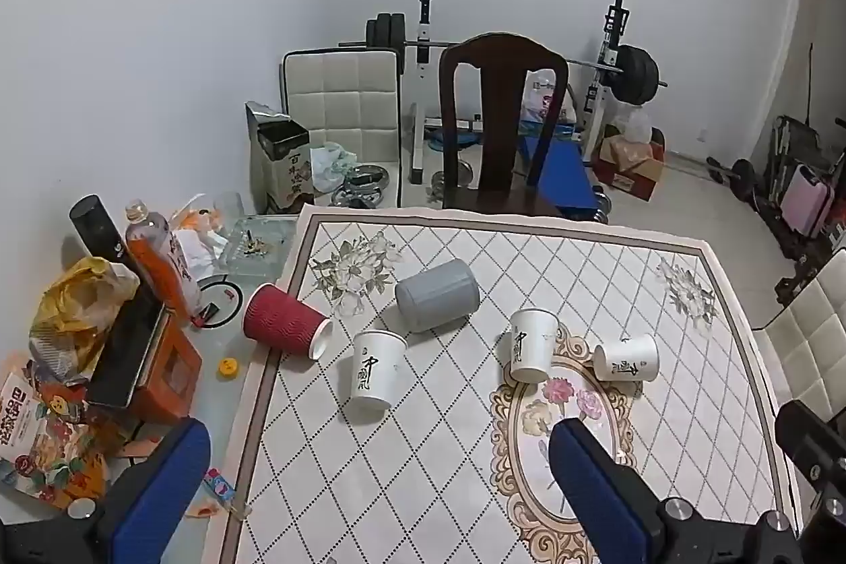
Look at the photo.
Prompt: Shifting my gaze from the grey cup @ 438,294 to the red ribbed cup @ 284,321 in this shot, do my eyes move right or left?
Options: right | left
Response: left

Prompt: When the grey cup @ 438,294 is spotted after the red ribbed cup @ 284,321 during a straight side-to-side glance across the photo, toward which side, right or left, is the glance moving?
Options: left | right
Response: right

